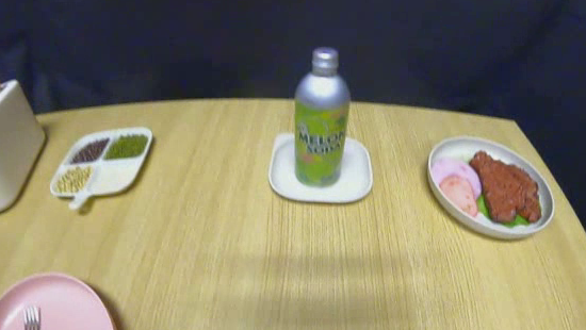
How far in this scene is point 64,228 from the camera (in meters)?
0.408

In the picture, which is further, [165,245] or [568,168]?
[568,168]

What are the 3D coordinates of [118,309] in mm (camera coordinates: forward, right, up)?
(312, -192, -168)

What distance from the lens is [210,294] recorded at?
329 mm

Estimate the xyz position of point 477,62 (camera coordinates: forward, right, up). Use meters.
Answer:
(0.579, 0.343, 0.242)

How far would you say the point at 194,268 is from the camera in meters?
0.355

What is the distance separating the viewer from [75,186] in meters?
0.457

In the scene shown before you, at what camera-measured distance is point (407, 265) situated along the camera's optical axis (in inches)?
13.69

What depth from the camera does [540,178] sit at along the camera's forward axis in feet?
1.346

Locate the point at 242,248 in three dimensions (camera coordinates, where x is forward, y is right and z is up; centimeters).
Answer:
(37.7, -5.8, -10.5)

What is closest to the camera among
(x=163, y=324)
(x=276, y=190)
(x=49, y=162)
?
(x=163, y=324)

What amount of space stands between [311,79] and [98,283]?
1.153 feet

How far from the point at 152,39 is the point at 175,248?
0.507 m

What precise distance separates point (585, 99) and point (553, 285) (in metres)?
0.482

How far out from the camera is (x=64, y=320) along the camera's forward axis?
28.4 cm

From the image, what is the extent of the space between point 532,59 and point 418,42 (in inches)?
9.37

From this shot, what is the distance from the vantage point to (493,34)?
0.528 metres

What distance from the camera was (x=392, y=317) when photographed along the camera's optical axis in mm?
297

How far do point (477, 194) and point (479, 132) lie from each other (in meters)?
0.209

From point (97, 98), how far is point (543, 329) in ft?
3.272

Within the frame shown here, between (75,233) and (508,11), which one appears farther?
(508,11)

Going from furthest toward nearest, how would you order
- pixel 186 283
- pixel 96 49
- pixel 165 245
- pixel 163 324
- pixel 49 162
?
1. pixel 96 49
2. pixel 49 162
3. pixel 165 245
4. pixel 186 283
5. pixel 163 324

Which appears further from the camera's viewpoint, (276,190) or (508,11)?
(508,11)
